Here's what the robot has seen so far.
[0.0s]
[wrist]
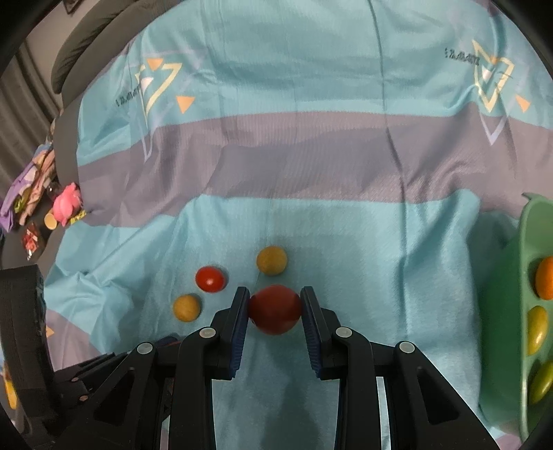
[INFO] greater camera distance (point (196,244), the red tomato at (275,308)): point (196,244)
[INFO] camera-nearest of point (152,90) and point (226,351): point (226,351)
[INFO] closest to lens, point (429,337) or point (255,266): point (429,337)
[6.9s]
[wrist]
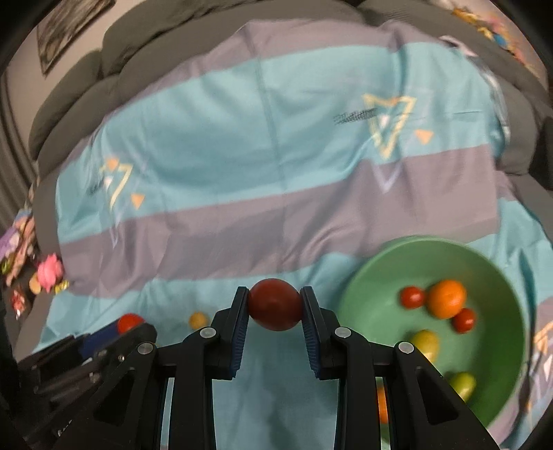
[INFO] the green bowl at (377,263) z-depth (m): 0.18
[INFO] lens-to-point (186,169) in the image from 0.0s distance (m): 0.30
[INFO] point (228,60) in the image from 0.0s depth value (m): 0.22
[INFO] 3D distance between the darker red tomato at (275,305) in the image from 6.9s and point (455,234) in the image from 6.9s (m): 0.30
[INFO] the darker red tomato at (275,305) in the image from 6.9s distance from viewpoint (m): 0.10
